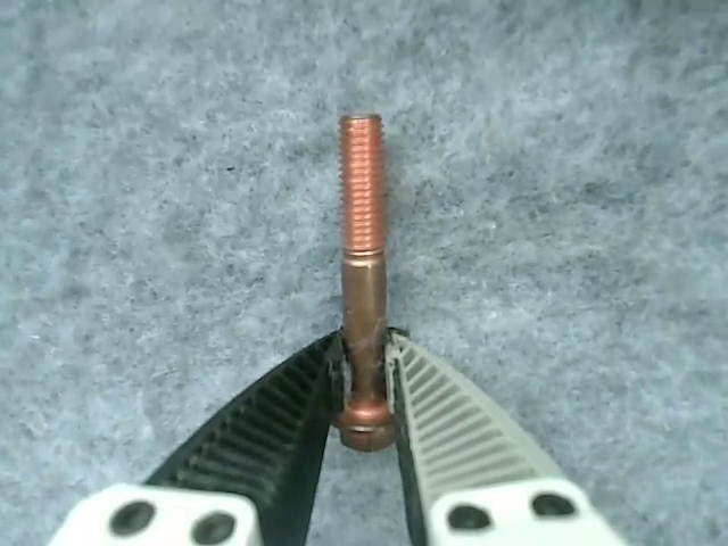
Has the copper bolt seen at (364, 284) got more than 30 centimetres of space between it and the camera?
A. Yes
B. No
B
The spot at (60, 73) is how far from the camera?
A. 38.7 centimetres
B. 6.8 centimetres
C. 21.7 centimetres
D. 12.2 centimetres
D
Please report the distance between the lens and the spot at (106, 274).
A. 13.4 centimetres
B. 45.9 centimetres
C. 30.5 centimetres
D. 20.2 centimetres
A
does the spot at (158, 264) sit further than 7 centimetres away from the lens
A. No
B. Yes
B
From the camera, how far is the spot at (433, 298)?
A. 12.5 centimetres
B. 6.8 centimetres
A
Depth of the spot at (399, 159) from the viewer?
A. 1.9 centimetres
B. 6.4 centimetres
C. 3.5 centimetres
D. 11.7 centimetres
D
What's the depth to the spot at (39, 172)?
A. 12.9 centimetres
B. 6.2 centimetres
A
